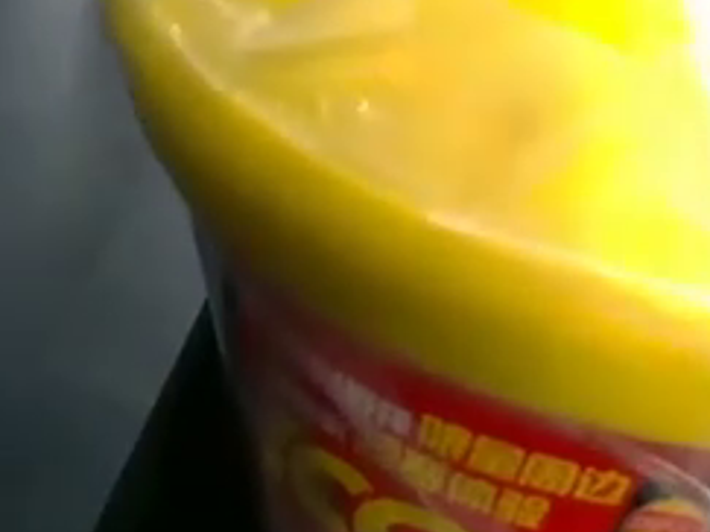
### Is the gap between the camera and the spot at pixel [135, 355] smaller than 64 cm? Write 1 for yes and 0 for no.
1

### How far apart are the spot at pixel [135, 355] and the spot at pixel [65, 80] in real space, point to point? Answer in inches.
Roughly 5 in in a straight line.

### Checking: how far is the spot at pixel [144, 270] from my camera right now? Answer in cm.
Maybe 29 cm.

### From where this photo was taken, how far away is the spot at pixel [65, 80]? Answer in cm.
Maybe 33 cm.

